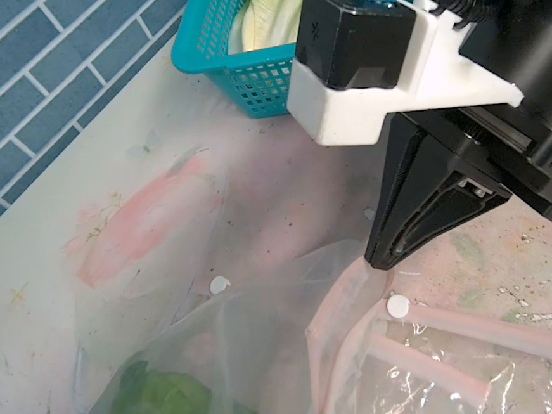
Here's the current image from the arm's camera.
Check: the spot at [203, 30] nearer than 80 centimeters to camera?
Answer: yes
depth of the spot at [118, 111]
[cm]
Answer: about 55.7 centimeters
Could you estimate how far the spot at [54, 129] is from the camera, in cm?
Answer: about 55.2 centimeters
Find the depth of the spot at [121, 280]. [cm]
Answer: about 42.6 centimeters
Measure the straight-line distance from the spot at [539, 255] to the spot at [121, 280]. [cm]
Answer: about 36.6 centimeters
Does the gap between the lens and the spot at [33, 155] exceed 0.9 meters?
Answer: no
